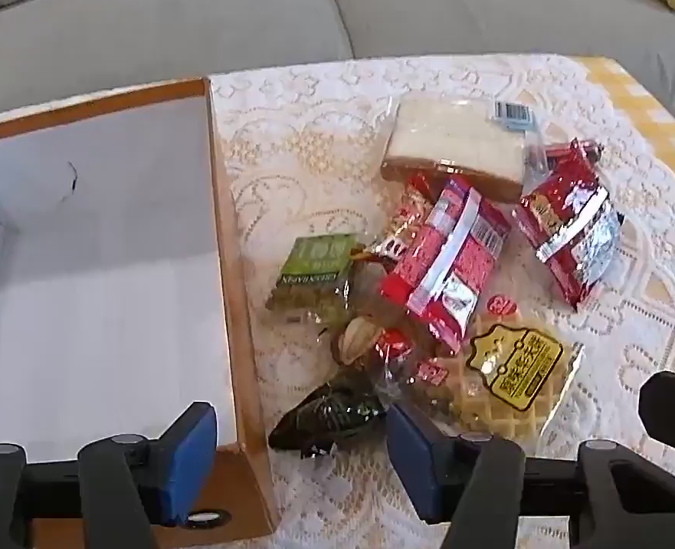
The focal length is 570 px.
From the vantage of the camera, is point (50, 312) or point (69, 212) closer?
point (50, 312)

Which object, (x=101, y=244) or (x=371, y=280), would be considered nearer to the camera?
(x=371, y=280)

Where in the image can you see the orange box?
[237,303]

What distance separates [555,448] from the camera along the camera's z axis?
12.57 inches

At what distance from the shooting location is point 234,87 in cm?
60.7

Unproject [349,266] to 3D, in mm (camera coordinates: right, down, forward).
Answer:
(8, -5, 374)

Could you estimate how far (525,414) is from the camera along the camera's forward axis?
307 millimetres

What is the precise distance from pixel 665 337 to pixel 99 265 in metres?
0.43

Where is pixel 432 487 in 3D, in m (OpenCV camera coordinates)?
(0.018, 0.040, 0.101)

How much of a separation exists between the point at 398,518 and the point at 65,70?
694 millimetres

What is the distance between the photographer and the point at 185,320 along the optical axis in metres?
0.39

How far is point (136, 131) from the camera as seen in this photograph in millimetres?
413

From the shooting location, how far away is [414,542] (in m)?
0.29

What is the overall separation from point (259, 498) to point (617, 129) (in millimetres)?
521

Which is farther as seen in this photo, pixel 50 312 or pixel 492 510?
pixel 50 312

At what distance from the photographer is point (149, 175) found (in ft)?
1.45

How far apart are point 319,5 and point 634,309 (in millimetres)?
630

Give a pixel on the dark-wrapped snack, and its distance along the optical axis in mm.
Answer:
(329,418), 304 mm

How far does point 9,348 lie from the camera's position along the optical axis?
372 millimetres
